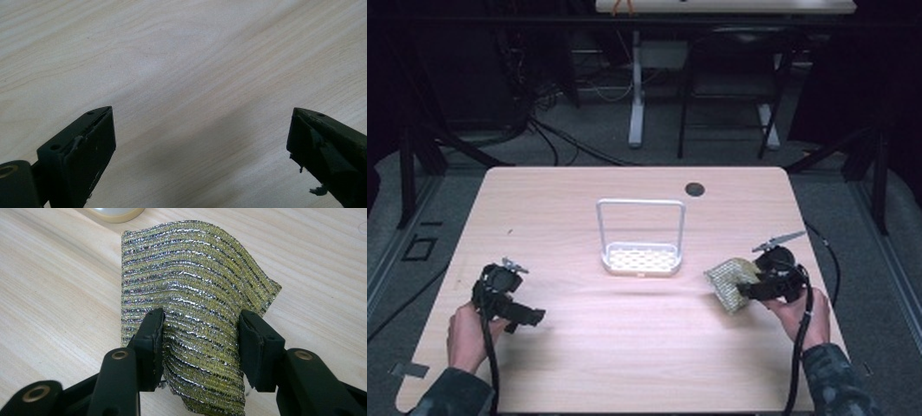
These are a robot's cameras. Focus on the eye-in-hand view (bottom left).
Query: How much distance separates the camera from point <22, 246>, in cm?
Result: 20.2 cm
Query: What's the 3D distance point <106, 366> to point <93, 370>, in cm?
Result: 12.0 cm
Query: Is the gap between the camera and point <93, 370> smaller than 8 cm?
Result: no
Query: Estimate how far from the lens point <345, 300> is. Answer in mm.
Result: 164 mm
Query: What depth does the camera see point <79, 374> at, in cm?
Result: 16.3 cm
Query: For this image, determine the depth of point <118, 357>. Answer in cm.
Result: 6.7 cm
